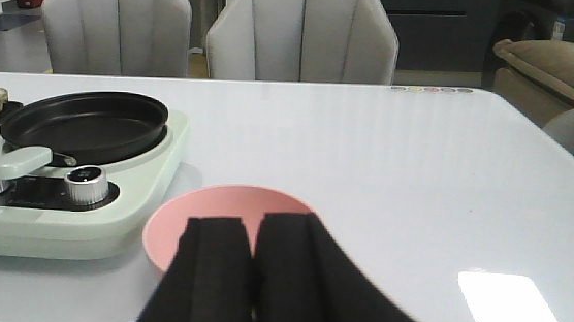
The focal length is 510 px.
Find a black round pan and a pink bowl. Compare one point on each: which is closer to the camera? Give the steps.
Black round pan: pixel (93, 127), depth: about 56.0 cm
Pink bowl: pixel (245, 201), depth: about 42.4 cm
Comparison: 42.4 < 56.0
Closer to the camera: pink bowl
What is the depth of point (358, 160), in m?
0.618
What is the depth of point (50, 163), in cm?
45.7
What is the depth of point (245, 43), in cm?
132.8
